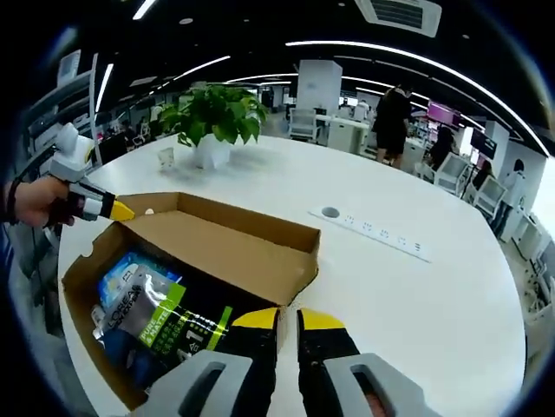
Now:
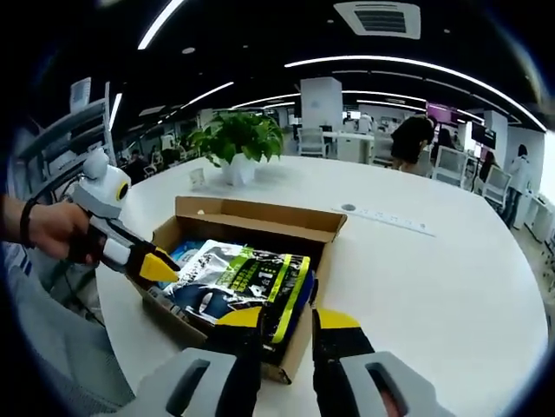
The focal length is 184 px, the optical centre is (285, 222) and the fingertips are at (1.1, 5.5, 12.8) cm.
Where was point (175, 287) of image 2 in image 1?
[106, 327]
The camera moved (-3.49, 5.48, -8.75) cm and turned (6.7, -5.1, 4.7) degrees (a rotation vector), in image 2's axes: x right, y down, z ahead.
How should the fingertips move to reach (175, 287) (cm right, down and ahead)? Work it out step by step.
Same point in image 1: (106, 327)
Lens distortion: too large to triangulate
Depth by eye: about 18.6 cm
Right of the camera: about -13.5 cm
Down from the camera: about 7.8 cm
From the fingertips = (right, down, depth) - fingertips = (-13.5, 7.8, 18.6) - (1.1, 5.5, 12.8) = (-14.6, 2.3, 5.8) cm
Between the fingers? no
